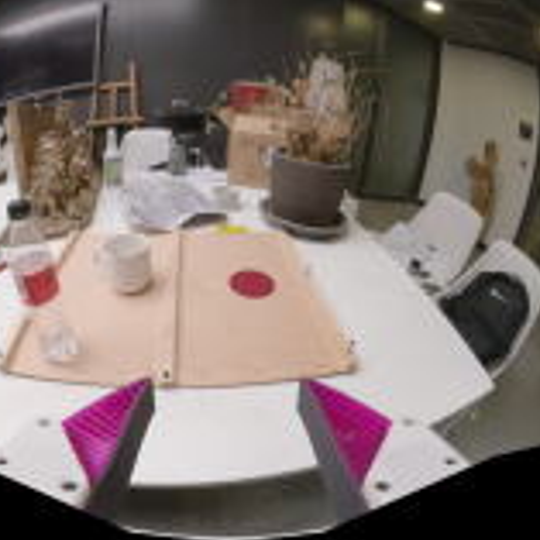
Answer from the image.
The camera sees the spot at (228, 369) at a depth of 41.1 centimetres.
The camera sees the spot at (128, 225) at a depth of 69.7 centimetres.
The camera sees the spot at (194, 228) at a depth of 76.4 centimetres.
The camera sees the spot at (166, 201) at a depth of 87.6 centimetres.
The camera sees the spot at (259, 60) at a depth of 223.6 centimetres.
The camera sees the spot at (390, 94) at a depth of 292.7 centimetres.
